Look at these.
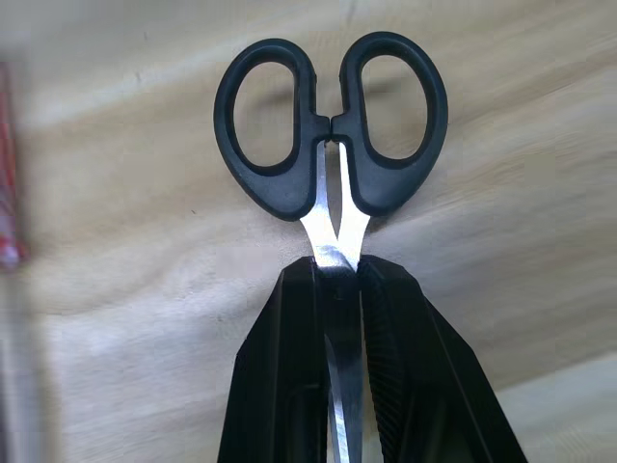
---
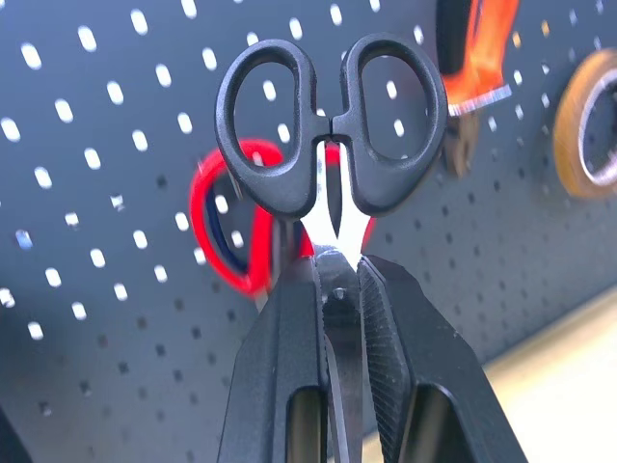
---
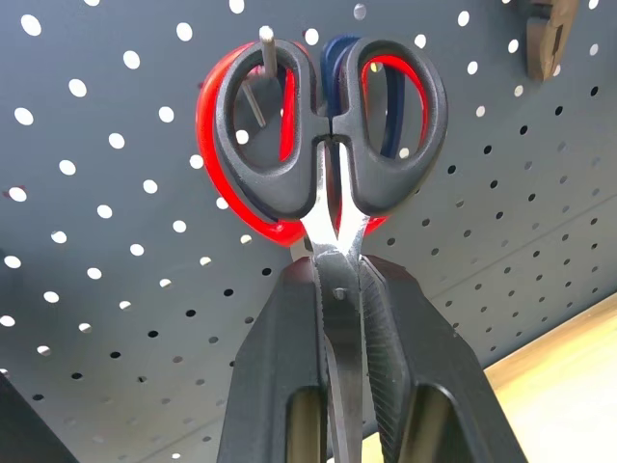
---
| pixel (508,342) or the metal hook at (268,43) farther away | pixel (508,342) |
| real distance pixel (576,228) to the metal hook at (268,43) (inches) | 10 |
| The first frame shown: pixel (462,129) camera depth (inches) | 5 |
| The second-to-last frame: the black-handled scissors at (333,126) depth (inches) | 4 |
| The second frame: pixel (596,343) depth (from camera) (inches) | 11 |
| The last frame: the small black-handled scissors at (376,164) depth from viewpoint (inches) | 4 |
